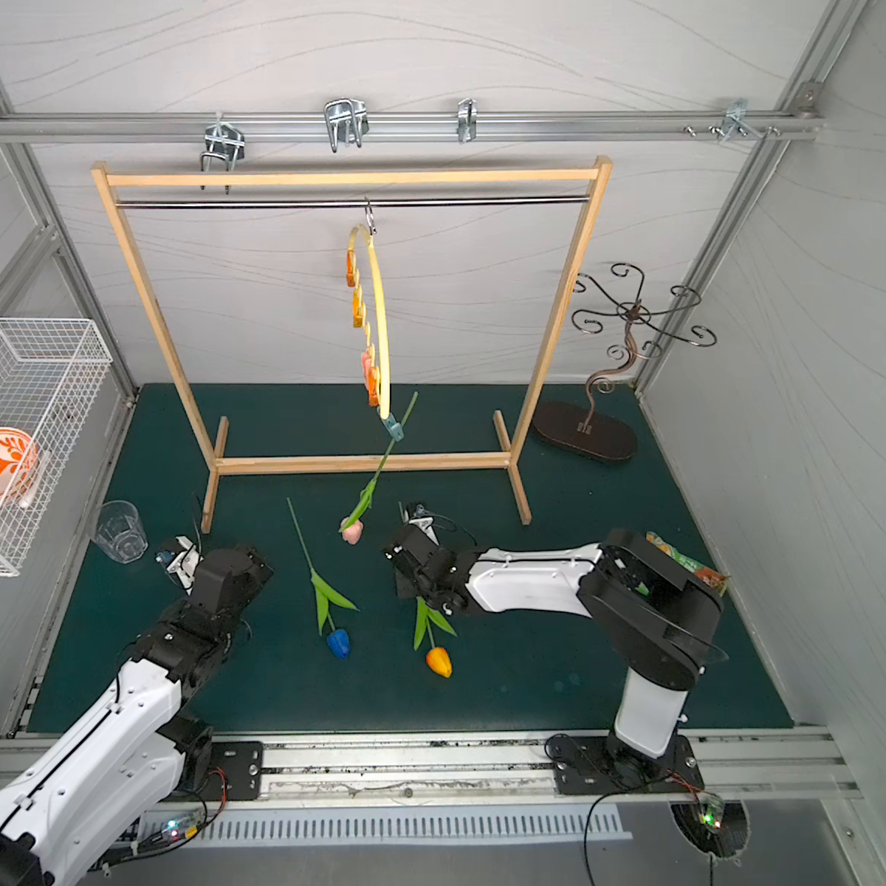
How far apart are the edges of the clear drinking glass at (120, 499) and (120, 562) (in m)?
0.112
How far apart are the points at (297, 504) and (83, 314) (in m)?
0.578
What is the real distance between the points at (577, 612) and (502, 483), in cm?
55.6
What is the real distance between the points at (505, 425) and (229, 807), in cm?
82.3
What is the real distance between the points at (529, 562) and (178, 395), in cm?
61.0
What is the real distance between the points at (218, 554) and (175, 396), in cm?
33.0
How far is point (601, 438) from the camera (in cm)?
112.5
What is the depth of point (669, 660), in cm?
47.2
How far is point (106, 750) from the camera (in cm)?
48.9
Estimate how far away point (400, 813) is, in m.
0.725
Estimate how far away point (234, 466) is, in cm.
106.6
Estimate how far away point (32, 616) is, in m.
0.912
